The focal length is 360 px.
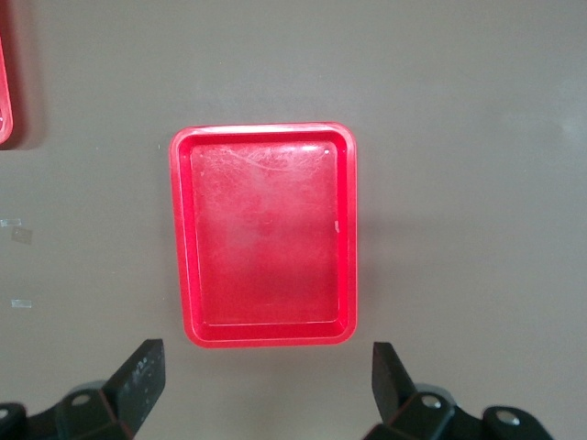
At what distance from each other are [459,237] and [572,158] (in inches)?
8.05

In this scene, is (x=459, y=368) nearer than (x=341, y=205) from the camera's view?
No

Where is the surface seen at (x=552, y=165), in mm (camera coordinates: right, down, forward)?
(389, -85, 533)

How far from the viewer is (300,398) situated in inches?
23.32

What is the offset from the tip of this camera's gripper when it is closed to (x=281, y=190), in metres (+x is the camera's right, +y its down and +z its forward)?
(-0.011, -0.107, 0.373)

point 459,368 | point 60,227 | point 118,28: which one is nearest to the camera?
point 118,28

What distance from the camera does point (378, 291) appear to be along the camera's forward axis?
563 millimetres

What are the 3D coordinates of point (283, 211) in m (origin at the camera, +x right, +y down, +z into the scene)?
(-0.018, -0.016, 0.542)

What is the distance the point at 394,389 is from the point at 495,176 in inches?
20.27

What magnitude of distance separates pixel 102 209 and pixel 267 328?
315mm

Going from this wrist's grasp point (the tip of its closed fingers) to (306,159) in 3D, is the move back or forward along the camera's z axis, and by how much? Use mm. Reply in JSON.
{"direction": "forward", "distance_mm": 365}

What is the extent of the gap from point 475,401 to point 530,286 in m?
0.21

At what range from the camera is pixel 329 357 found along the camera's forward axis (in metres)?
0.58

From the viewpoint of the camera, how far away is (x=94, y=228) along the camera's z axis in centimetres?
54.6

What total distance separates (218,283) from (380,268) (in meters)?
0.26

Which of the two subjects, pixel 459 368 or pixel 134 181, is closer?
pixel 134 181

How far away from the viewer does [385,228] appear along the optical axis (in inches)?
21.54

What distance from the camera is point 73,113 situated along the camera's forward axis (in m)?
0.52

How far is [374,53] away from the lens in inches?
19.95

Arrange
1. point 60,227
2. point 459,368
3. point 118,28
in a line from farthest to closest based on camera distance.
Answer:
point 459,368 > point 60,227 > point 118,28

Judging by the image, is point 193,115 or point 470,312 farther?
point 470,312

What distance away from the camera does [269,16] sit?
498mm

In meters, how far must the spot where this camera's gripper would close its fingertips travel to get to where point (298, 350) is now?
0.44

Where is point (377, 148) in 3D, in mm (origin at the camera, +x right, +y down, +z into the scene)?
(121, -109, 528)

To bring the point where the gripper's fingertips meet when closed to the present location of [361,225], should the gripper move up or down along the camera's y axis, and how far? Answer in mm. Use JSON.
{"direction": "up", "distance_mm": 54}

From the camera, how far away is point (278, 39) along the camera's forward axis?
1.651 ft

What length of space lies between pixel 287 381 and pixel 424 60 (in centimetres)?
54.4
